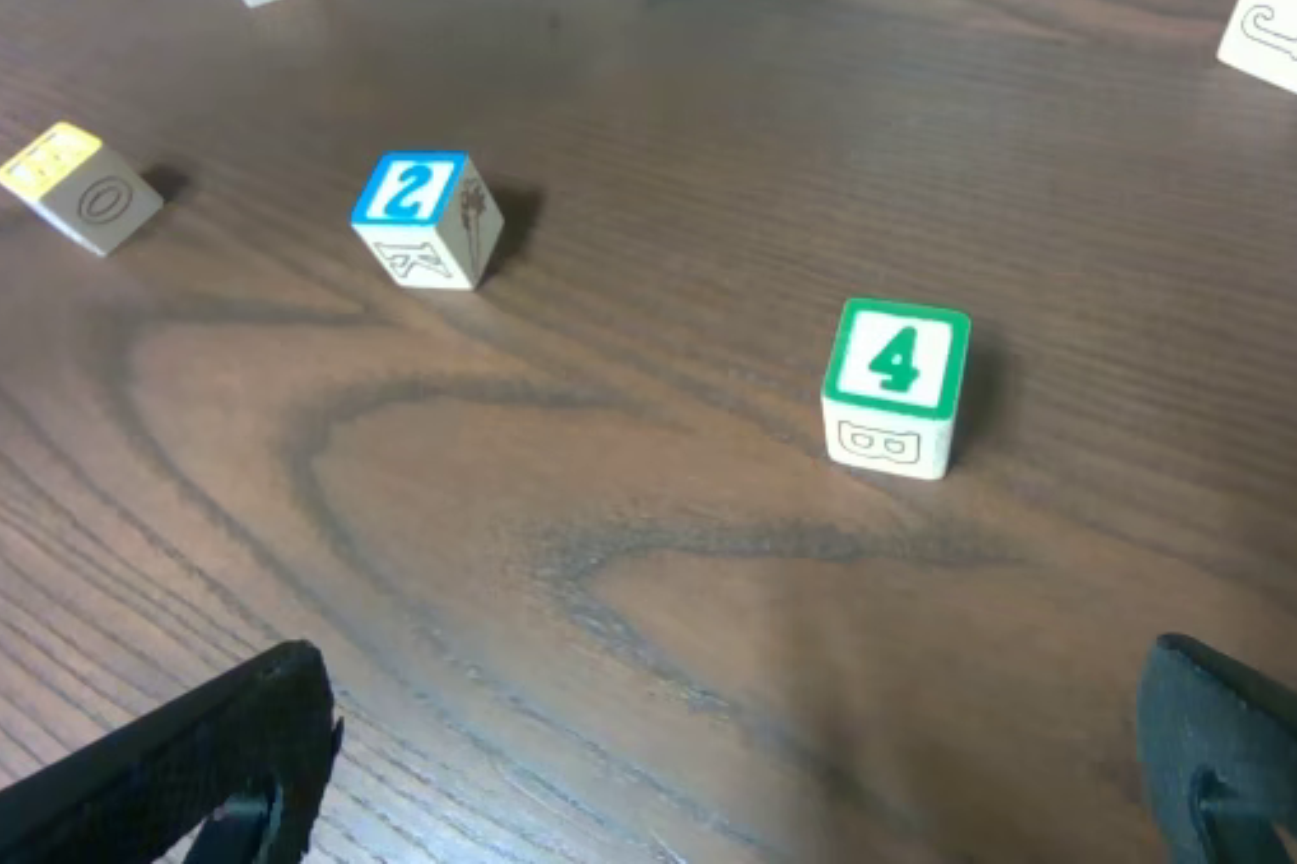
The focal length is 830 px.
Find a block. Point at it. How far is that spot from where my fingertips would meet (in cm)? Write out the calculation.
Where the fingertips would meet: pixel (719, 705), depth ~ 9.5 cm
Block: pixel (890, 396), depth ~ 18.4 cm
Ahead = object depth - fingertip depth = 18.4 - 9.5 = 8.9 cm
Right of the fingertips ~ 3.8 cm
Down from the fingertips ~ -3.6 cm
Straight-line distance = sqrt(ahead**2 + right**2 + down**2) = sqrt(8.9**2 + 3.8**2 + (-3.6)**2) = 10.3 cm
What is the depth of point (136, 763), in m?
0.07
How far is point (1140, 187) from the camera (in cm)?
23.8
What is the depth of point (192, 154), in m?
0.32
